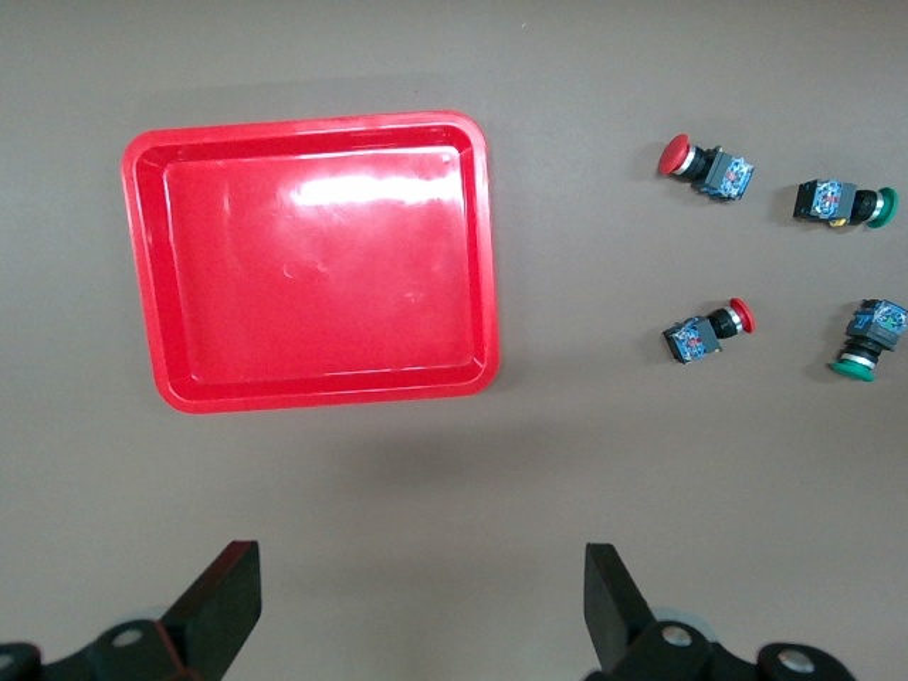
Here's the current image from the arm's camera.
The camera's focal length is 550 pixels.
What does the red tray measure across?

33.2 centimeters

